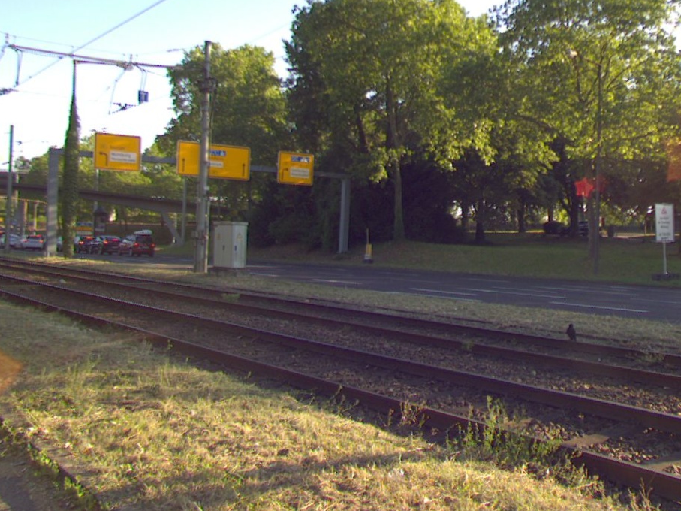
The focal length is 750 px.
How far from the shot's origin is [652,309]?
18.2 metres

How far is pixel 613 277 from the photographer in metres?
33.1

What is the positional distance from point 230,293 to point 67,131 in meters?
21.7

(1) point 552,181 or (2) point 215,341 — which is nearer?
(2) point 215,341

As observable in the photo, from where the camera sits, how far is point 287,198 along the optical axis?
213ft

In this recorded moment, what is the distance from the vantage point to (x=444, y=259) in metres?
45.5

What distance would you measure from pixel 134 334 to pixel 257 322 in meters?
2.87

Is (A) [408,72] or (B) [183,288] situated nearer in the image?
(B) [183,288]

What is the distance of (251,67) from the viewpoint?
3125 inches

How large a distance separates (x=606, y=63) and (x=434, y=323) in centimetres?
2890

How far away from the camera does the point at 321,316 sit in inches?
648

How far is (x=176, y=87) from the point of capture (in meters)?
80.1

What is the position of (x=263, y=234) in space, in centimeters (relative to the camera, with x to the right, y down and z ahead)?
(-626, -180, 6547)

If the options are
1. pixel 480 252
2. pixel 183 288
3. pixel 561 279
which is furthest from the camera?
pixel 480 252

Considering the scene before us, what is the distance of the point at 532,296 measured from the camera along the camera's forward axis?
2270 cm

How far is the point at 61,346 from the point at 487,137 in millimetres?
45280

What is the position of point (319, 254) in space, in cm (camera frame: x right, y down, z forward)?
(-138, -9, 5701)

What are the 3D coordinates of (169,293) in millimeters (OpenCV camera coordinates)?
(-4896, 1052, 23077)

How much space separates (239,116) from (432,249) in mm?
21860

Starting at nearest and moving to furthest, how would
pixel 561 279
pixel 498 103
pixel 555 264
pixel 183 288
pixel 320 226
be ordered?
pixel 183 288, pixel 561 279, pixel 498 103, pixel 555 264, pixel 320 226

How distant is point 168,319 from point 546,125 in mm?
28674

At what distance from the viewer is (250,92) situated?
70.2 m

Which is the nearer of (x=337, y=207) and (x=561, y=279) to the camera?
(x=561, y=279)
